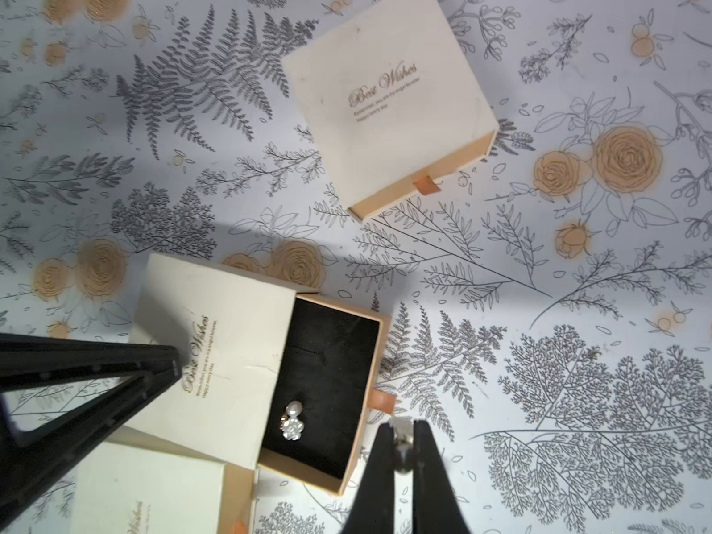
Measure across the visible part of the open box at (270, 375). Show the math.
Actual size ≈ 14.5 cm
Endpoints: (130, 334), (376, 406)
Size in the image = √((376 − 130)² + (406 − 334)²) = 256 px
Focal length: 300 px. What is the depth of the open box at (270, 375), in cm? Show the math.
Depth = focal length × actual size ÷ size in the image = 300 × 14.5 ÷ 256 = 17.0 cm
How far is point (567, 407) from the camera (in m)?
0.17
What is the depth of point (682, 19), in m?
0.18
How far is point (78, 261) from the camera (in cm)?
21.9
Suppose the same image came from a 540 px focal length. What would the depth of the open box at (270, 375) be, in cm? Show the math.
Depth = focal length × actual size ÷ size in the image = 540 × 14.5 ÷ 256 = 30.6 cm
